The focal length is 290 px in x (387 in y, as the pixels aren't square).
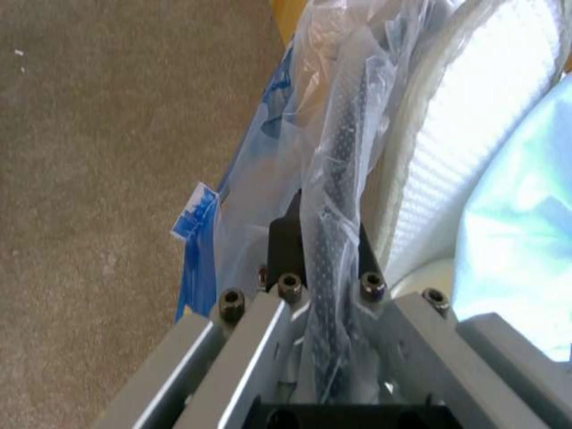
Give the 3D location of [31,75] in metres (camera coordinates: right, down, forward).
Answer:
(-0.414, -0.173, 0.470)

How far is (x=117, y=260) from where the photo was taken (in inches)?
16.97

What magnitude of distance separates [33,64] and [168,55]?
0.211 m

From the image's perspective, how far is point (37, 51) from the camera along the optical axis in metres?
0.483

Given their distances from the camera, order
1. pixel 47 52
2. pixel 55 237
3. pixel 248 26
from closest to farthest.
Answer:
pixel 55 237 < pixel 47 52 < pixel 248 26

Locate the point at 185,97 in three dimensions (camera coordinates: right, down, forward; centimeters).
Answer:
(-18.4, -16.4, 53.3)

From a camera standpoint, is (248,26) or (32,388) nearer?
(32,388)

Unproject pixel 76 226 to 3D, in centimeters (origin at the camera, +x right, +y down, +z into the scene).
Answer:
(-31.0, 1.2, 42.9)

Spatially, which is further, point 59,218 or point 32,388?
point 59,218

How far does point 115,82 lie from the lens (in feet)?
1.656

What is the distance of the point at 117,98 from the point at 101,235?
18.7 cm

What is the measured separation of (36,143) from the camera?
1.458 ft

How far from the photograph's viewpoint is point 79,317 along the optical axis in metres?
0.400

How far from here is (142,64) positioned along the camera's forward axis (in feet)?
1.732

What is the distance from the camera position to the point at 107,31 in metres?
0.527

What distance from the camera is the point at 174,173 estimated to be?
48.9 centimetres

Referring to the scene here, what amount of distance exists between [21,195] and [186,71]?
0.299 metres

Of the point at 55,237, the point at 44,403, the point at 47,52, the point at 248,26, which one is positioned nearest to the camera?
the point at 44,403

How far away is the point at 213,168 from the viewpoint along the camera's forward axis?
51.1 centimetres

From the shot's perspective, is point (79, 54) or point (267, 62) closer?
point (79, 54)

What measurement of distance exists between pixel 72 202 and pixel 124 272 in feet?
0.378

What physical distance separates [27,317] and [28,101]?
0.845ft

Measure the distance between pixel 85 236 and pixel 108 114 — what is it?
0.536ft
